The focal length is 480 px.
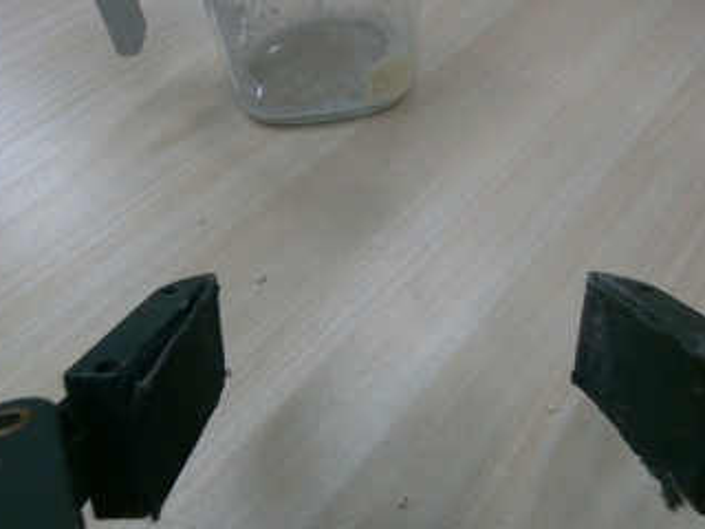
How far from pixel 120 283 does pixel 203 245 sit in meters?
0.027

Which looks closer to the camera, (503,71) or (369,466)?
(369,466)

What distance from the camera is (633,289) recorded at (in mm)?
83

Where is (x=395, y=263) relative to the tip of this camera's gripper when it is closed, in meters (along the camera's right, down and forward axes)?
(0.001, -0.008, 0.034)

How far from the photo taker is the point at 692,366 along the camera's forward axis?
0.066 metres

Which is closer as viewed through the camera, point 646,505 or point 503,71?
point 646,505

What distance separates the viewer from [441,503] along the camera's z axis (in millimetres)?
110

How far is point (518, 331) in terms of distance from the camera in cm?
13.3

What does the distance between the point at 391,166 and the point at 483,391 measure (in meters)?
0.085

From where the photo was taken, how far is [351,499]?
112 mm

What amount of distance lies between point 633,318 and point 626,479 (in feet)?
0.186

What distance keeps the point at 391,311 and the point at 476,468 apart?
4.7 cm

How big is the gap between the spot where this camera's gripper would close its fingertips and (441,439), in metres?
0.038

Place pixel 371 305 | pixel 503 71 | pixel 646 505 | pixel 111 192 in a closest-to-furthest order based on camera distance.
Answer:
pixel 646 505 < pixel 371 305 < pixel 111 192 < pixel 503 71

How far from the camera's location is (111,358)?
0.218 ft

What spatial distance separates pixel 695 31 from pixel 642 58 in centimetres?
3.4

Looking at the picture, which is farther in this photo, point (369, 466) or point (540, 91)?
point (540, 91)

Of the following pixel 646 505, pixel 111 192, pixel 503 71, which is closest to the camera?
pixel 646 505

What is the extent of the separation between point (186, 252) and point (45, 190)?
6.3 centimetres

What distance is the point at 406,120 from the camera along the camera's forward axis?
0.184 meters

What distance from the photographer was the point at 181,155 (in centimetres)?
17.9

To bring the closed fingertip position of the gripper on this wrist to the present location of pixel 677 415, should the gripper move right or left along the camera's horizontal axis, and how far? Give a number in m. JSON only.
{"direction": "right", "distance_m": 0.036}

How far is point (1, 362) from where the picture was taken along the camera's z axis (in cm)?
13.5

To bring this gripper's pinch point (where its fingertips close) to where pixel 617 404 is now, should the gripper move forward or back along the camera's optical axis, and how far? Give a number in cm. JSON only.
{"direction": "back", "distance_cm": 3.1}

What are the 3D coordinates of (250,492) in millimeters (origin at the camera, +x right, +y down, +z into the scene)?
(-24, 54, 114)

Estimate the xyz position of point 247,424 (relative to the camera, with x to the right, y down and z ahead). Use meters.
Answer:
(-0.027, 0.041, 0.123)

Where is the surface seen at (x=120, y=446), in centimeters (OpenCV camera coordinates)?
(-3.1, 2.4, 6.5)
